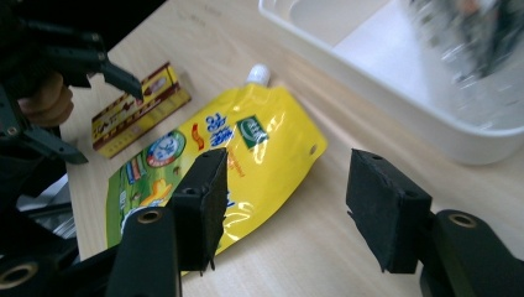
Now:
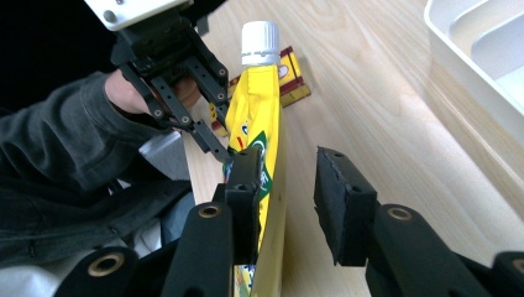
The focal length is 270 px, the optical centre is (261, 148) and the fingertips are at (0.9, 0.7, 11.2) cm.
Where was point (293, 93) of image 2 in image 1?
[172, 99]
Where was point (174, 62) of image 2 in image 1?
[24, 60]
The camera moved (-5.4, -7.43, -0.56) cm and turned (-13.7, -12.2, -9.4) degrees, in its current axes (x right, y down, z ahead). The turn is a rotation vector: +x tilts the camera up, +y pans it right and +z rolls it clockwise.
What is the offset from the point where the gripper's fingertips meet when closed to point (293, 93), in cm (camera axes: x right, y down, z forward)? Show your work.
In image 1: (172, 99)
Lens distortion: small
Corrected for the turn = (172, 99) rotated by (13.7, 12.2, 9.4) degrees = (243, 22)
Parallax in y = 22 - 93 = -71 px
Pixels from centre = 22 - 148 = -126 px
Depth = (focal length * move down - pixels from centre * move ahead) / parallax = (270 * (-7.43) - (-126) * (-0.56)) / (-71) = (-2006.1 - 70.56) / (-71) = -2076.66 / (-71) = 29.2 cm
Right of the camera = (x - centre x) * depth / focal length = (293 - 261) * 29.2 / 270 = 3.5 cm
Down from the camera = (y - centre y) * depth / focal length = (93 - 148) * 29.2 / 270 = -5.9 cm
Offset = (right, down, depth) - fingertips = (3.5, -5.9, 29.2) - (0.9, 0.7, 11.2) = (2.6, -6.6, 18.0) cm
Is that point where the fingertips would close? no
